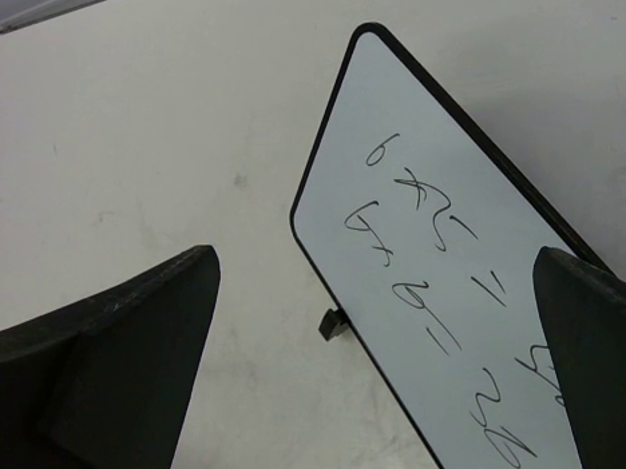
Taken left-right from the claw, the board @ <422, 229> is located 0.030 meters to the right.
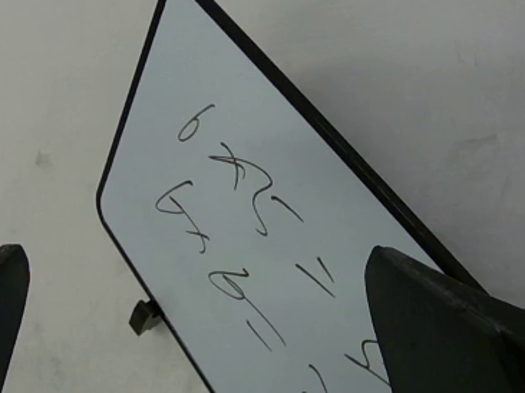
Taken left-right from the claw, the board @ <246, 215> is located 0.029 meters to the right.
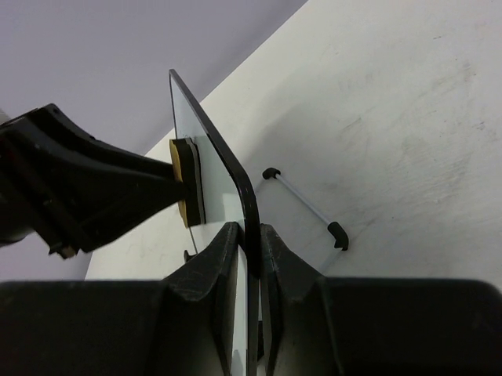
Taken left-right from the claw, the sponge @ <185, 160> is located 0.045 meters to the left.
